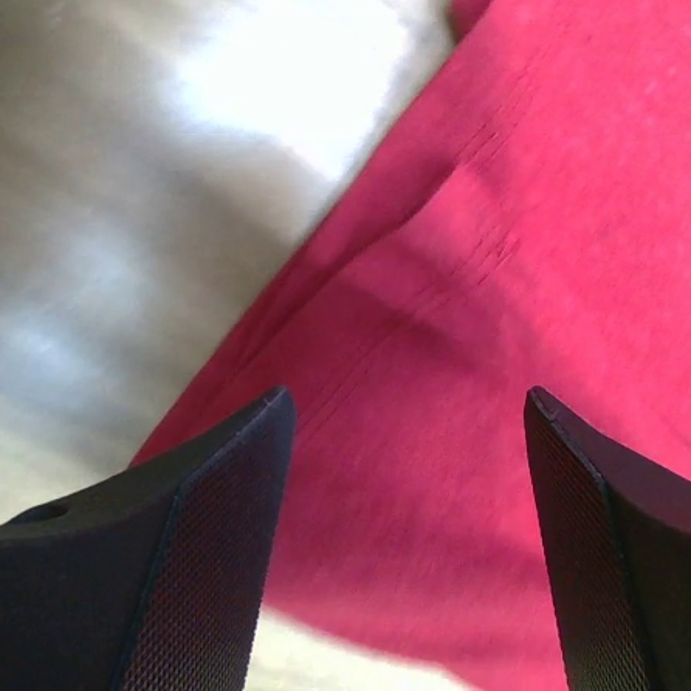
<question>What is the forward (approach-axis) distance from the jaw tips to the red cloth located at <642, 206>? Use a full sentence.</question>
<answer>To be level with the red cloth located at <642, 206>, the gripper must still advance 0.065 metres.</answer>
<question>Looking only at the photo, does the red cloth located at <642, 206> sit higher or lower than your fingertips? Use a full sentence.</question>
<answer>In the photo, the red cloth located at <642, 206> appears higher than the fingertips.</answer>
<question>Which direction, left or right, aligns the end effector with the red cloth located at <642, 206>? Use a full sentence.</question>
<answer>To grasp the red cloth located at <642, 206>, the jaws have to slide right.</answer>
